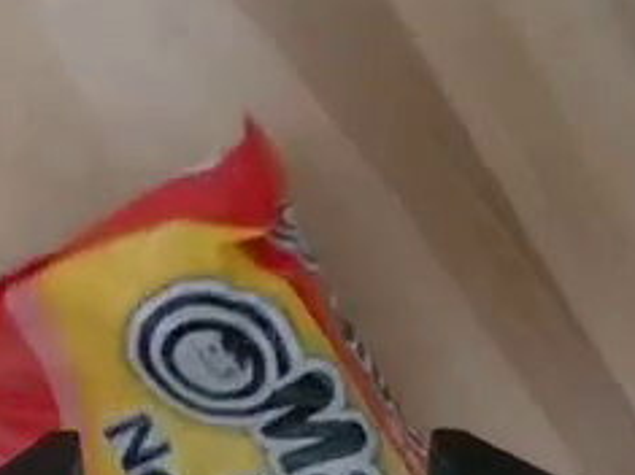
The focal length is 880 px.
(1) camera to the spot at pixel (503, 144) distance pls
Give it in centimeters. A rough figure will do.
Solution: 14 centimeters.
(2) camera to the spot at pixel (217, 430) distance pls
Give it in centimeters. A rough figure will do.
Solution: 11 centimeters.
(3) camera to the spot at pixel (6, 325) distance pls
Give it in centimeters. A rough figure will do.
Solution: 11 centimeters.
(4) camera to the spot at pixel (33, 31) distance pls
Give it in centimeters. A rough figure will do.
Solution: 14 centimeters.
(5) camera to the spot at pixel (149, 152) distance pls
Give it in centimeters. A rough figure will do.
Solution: 14 centimeters.
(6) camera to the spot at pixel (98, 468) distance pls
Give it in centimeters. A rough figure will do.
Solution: 11 centimeters.
